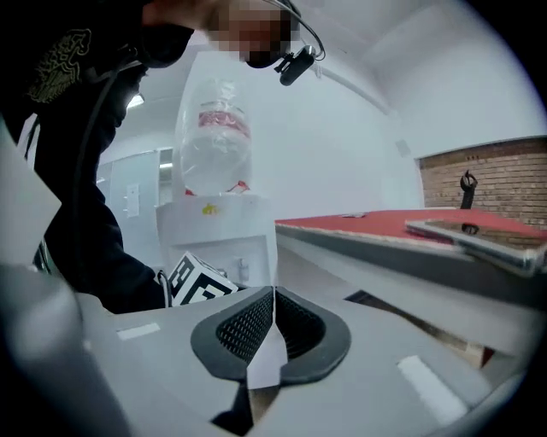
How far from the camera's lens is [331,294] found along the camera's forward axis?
78.8 cm

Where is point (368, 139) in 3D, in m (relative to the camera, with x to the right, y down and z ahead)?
(0.989, -0.846, 1.049)

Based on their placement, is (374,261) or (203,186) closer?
(374,261)

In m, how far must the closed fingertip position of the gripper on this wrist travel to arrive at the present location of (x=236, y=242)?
0.203

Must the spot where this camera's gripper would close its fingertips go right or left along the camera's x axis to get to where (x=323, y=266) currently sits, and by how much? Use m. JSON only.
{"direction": "right", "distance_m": 0.094}

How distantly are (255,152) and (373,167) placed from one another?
113.7 centimetres

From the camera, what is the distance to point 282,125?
2.265ft

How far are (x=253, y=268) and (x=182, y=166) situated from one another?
34.1 cm

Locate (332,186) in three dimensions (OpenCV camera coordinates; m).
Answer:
(0.383, -0.223, 0.808)

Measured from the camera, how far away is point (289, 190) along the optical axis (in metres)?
0.696

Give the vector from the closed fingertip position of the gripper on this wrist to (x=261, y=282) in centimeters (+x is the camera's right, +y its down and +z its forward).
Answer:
(-2.7, 11.5, 21.6)

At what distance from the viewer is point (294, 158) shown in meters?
0.713

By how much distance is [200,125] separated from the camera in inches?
11.47

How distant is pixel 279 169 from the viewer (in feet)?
2.225

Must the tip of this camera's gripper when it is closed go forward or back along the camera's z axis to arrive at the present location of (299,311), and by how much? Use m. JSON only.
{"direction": "back", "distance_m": 0.031}

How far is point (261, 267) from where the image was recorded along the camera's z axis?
32.1 cm

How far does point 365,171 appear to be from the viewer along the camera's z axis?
966mm

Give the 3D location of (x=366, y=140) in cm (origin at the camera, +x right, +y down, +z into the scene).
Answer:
(92.8, -80.8, 102.5)

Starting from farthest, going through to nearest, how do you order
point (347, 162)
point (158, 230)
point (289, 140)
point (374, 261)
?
point (347, 162), point (289, 140), point (158, 230), point (374, 261)

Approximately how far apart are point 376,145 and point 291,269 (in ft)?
5.198

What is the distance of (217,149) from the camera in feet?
1.021

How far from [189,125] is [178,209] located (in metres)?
0.265

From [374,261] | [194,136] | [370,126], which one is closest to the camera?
[374,261]

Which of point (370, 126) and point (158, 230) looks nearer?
point (158, 230)

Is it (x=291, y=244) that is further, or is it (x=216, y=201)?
(x=291, y=244)

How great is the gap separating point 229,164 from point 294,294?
35.3 cm

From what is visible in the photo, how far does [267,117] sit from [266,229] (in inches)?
28.38
